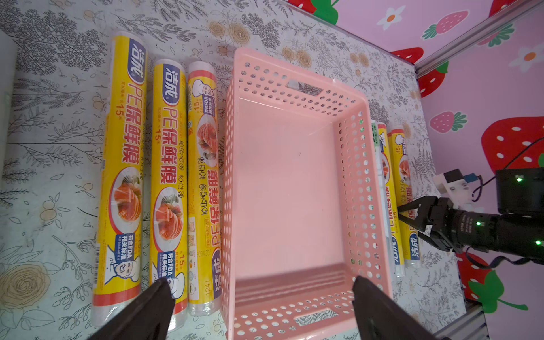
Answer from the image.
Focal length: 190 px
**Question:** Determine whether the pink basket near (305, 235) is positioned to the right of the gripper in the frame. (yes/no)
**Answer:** yes

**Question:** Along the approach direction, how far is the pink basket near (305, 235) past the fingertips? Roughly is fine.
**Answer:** About 7 inches.

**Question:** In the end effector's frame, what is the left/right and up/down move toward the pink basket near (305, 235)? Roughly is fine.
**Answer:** Right 3 inches and down 6 inches.

